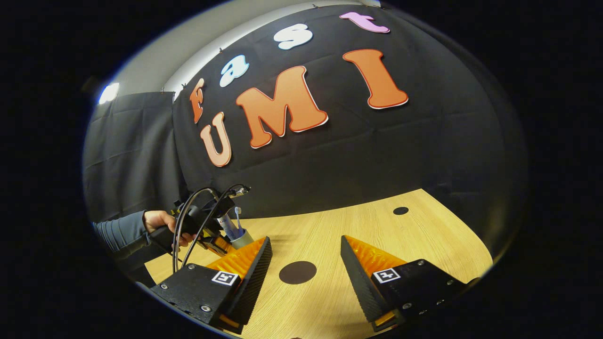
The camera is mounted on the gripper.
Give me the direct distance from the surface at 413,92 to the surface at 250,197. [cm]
92.8 cm
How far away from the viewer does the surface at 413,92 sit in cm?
35.0 cm
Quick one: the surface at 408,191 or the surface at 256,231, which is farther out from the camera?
The surface at 256,231
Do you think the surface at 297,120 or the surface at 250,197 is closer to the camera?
The surface at 297,120
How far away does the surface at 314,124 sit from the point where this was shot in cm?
52.9 cm
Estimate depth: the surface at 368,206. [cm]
52.2 cm
